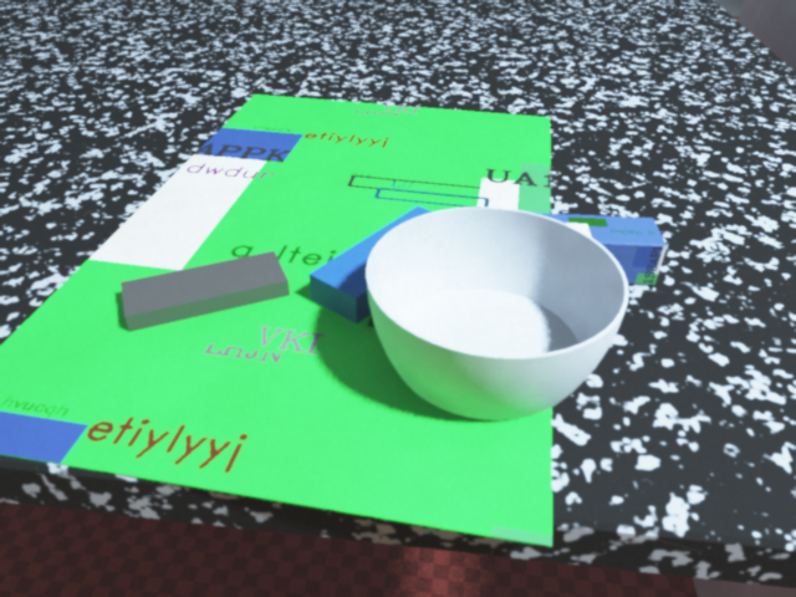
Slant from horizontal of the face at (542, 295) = 66°
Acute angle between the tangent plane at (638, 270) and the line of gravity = 0°
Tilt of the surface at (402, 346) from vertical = 7°
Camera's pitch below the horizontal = 37°
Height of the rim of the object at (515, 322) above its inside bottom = 5 centimeters
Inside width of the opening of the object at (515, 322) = 11 centimeters
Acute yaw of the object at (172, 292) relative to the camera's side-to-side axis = 22°
